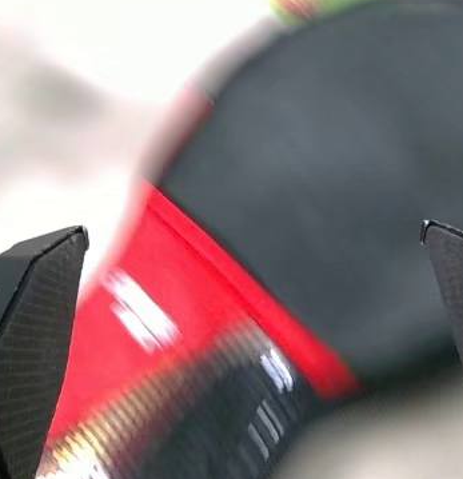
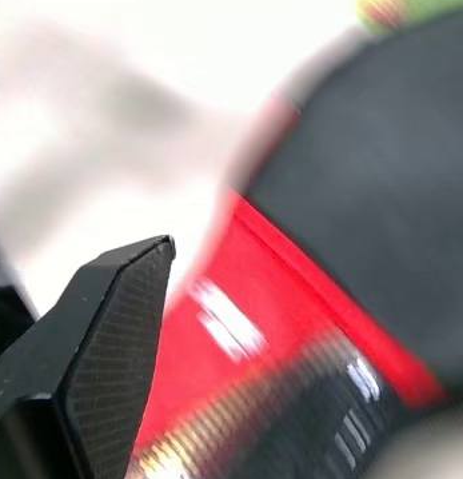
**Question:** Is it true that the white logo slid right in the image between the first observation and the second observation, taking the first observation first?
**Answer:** Yes.

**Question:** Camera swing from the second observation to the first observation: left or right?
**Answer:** Right.

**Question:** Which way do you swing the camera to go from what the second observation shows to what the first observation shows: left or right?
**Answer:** Right.

